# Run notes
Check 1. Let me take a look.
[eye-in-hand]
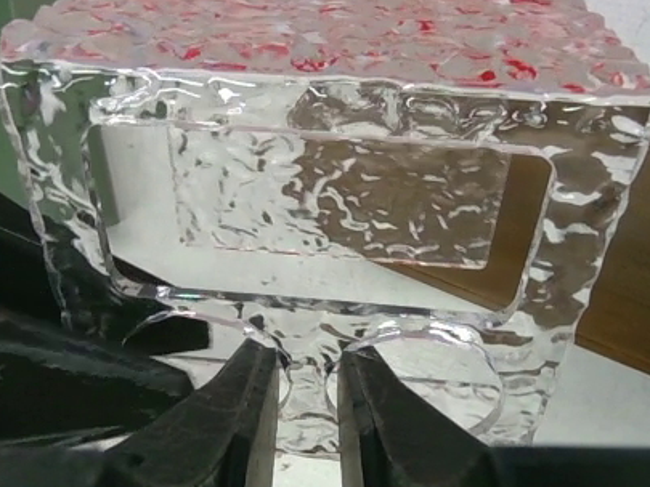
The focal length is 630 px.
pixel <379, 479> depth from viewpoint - 6 cm
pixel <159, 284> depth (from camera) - 13 cm
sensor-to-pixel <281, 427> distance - 15 cm
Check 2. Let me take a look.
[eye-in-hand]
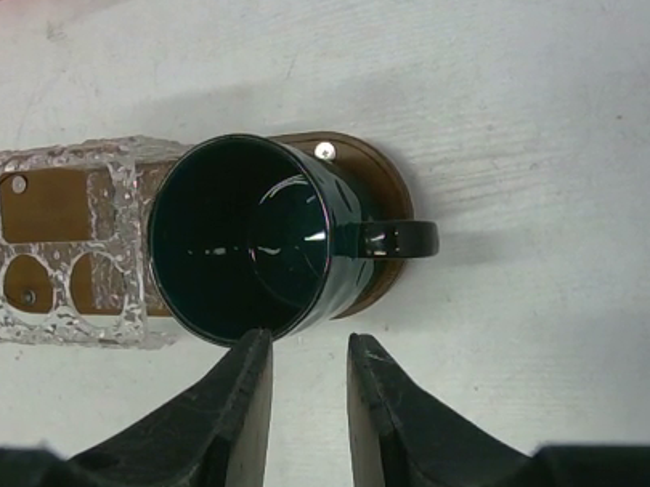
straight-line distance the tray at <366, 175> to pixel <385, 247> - 7 cm
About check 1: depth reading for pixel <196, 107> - 10 cm
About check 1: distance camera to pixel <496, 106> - 9 cm
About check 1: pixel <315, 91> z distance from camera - 9 cm
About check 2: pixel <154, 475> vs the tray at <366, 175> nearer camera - pixel <154, 475>
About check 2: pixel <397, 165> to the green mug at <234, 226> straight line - 10 cm
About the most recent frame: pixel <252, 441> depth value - 10 cm
